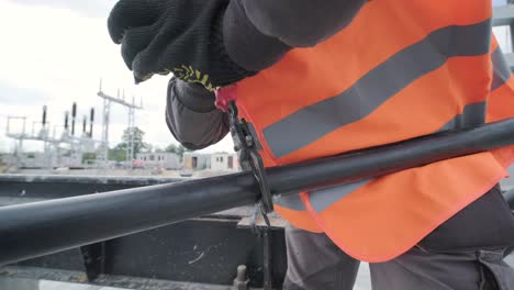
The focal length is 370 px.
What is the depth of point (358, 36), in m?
0.575
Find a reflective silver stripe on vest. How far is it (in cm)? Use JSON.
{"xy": [376, 86], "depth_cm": 59.9}
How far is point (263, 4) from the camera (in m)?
0.385
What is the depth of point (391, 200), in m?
0.565
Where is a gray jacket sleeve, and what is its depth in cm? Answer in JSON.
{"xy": [193, 115], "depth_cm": 73.1}
